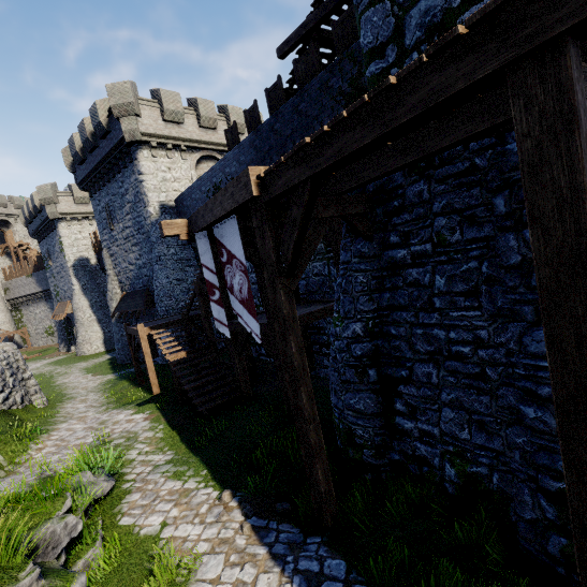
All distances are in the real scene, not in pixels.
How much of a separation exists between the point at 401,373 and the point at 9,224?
6787cm

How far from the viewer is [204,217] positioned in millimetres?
7243

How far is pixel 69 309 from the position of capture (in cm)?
3654

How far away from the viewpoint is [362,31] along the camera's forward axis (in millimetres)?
6554

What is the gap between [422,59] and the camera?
8.61 ft

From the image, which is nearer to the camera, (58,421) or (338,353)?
(338,353)

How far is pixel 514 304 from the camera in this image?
458 centimetres

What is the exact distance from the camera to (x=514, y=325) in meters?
4.61

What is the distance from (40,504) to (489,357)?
802cm

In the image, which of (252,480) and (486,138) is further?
(252,480)

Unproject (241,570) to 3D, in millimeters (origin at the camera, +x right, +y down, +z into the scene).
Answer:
(-773, 4193, 5277)

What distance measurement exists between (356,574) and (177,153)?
77.6ft

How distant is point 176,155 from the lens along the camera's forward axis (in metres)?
22.6

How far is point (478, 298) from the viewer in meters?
5.10

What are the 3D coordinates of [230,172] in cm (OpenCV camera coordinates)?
(-289, -557, 1581)

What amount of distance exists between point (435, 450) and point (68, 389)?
23854 millimetres

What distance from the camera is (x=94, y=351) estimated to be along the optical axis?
35.6 m

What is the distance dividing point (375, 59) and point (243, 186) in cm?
372

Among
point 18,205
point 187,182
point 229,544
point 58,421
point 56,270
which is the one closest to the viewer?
point 229,544

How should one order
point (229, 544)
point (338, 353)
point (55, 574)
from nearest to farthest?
1. point (55, 574)
2. point (229, 544)
3. point (338, 353)

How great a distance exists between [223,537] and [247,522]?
442mm

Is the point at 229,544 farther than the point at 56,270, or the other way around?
the point at 56,270

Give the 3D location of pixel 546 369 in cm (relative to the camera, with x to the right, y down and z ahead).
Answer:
(323, 97, 428)
